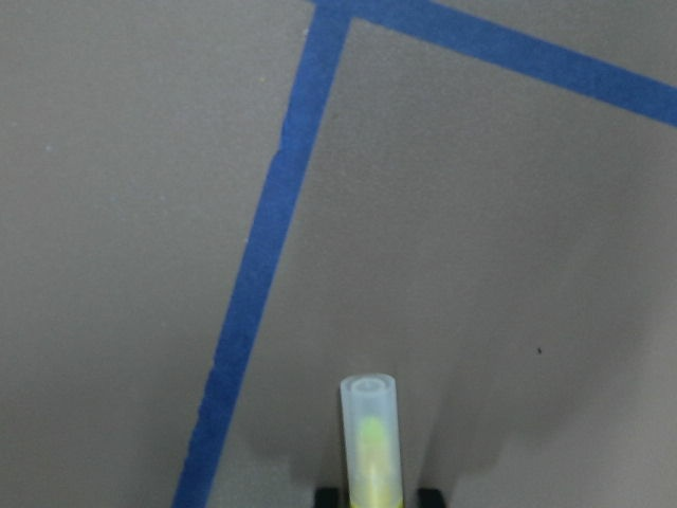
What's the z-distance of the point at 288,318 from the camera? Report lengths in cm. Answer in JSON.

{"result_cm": 14.6}

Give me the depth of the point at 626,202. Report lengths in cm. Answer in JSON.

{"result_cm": 14.6}

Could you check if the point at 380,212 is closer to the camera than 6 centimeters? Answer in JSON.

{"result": false}

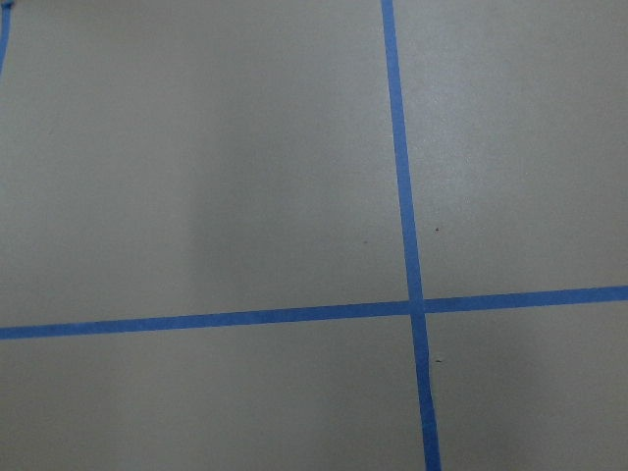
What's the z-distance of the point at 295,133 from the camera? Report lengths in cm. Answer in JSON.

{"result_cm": 39.0}

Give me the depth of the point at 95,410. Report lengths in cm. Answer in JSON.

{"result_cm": 34.9}

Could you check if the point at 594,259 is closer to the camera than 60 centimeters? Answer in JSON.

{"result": true}

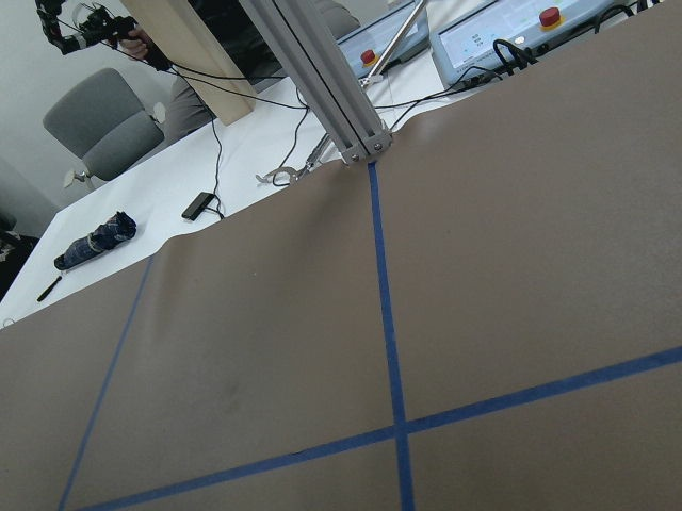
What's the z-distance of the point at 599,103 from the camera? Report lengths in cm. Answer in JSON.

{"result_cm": 48.9}

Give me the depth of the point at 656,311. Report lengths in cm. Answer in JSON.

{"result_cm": 33.8}

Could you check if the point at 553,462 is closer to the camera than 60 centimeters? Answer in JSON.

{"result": true}

